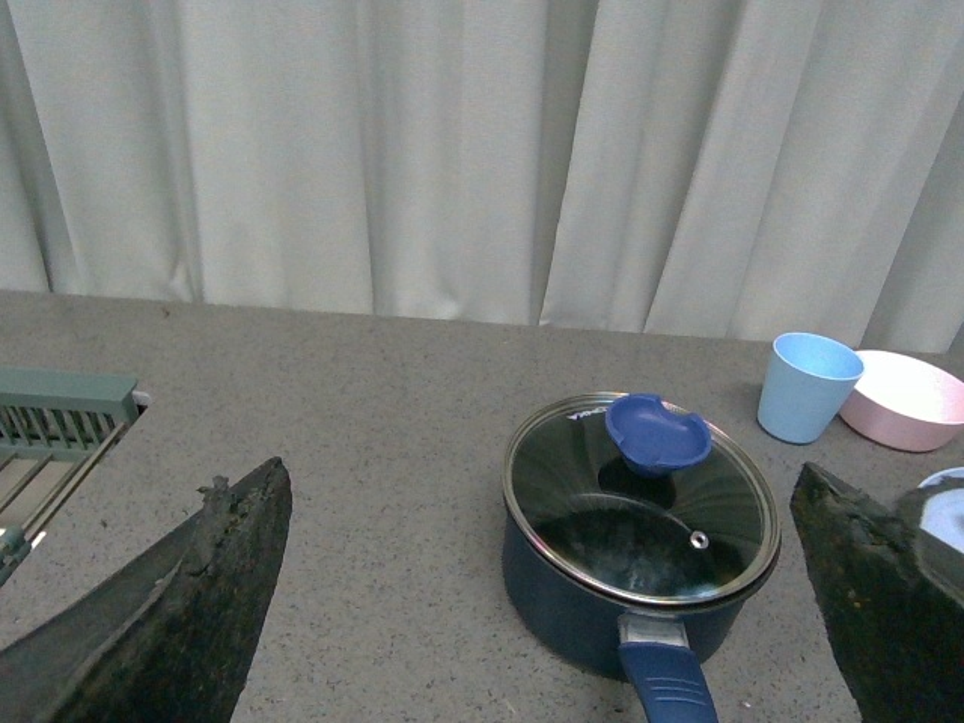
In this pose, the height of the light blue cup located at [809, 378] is 77 millimeters.
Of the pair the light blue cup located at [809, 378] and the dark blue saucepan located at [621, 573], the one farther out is the light blue cup.
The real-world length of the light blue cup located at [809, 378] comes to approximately 104 millimeters.
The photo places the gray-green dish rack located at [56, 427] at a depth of 579 millimeters.
